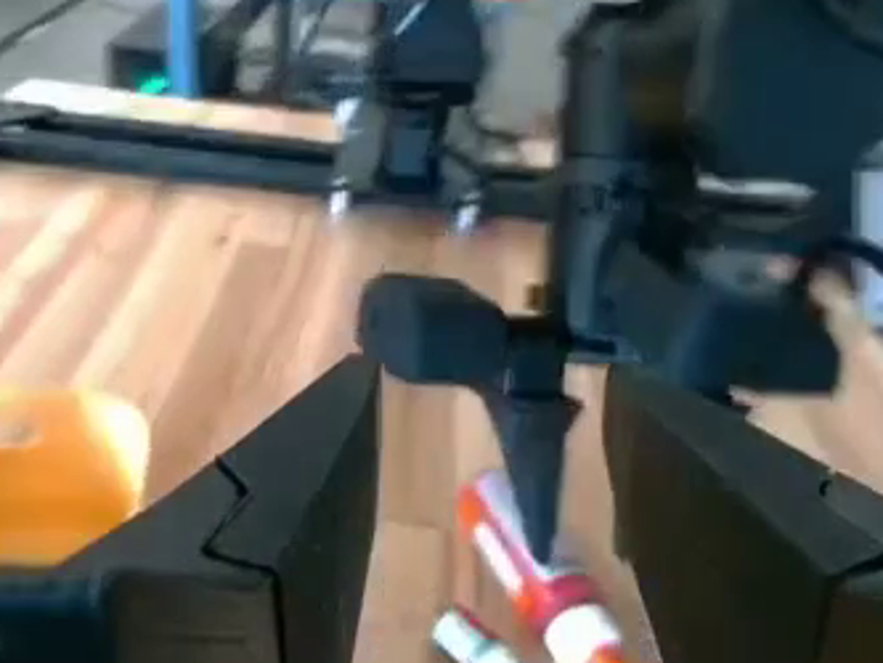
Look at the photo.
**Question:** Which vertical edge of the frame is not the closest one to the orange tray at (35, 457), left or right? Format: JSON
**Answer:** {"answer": "right"}

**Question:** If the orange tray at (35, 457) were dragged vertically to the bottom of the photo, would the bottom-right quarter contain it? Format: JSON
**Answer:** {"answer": "no"}

